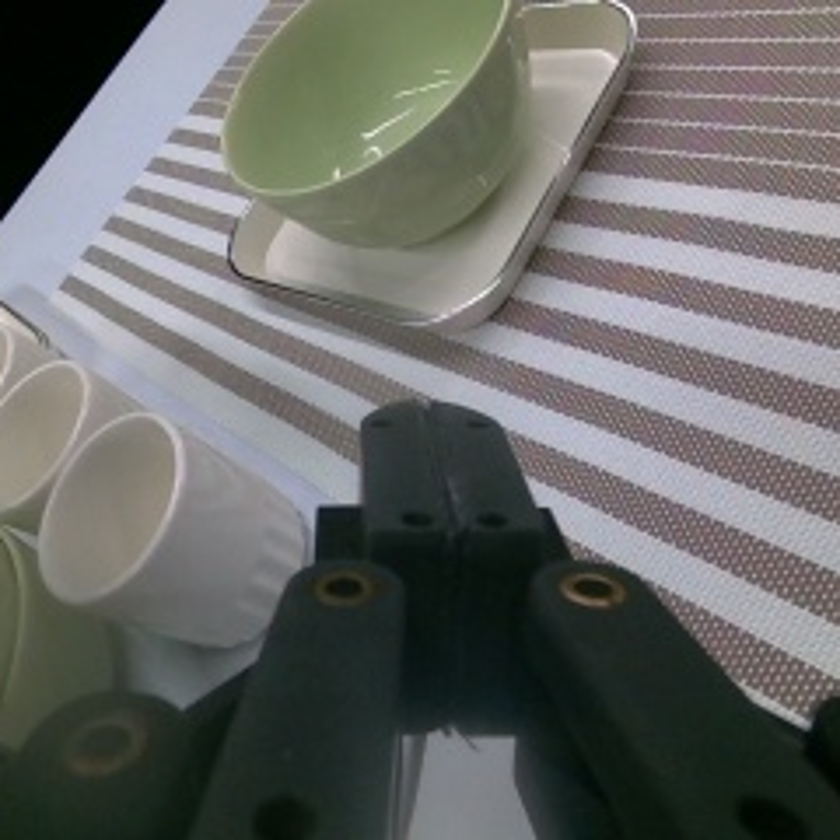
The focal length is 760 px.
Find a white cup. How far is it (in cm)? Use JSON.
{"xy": [173, 533], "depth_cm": 21.3}
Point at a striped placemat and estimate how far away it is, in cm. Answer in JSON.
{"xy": [778, 365], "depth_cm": 21.0}
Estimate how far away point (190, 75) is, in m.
0.494
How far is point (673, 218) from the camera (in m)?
0.249
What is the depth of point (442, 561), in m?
0.085
